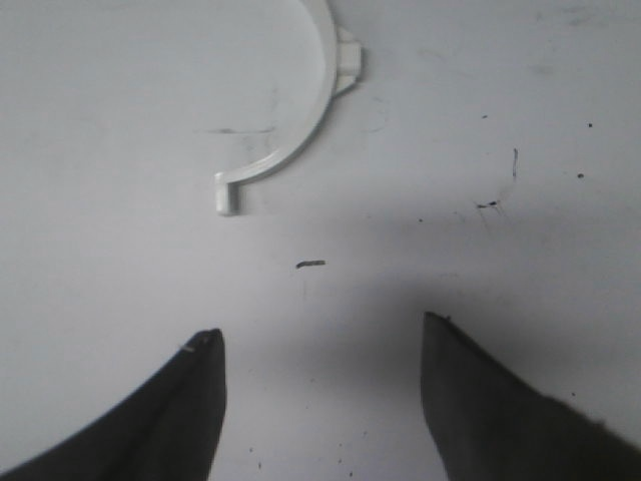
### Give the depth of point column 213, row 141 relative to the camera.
26.6 cm.

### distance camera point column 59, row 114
26.4 cm.

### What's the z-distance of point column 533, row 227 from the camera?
26.7 cm.

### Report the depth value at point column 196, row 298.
26.4 cm.

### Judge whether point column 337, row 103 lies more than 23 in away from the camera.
Nope.

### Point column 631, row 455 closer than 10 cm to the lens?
Yep.

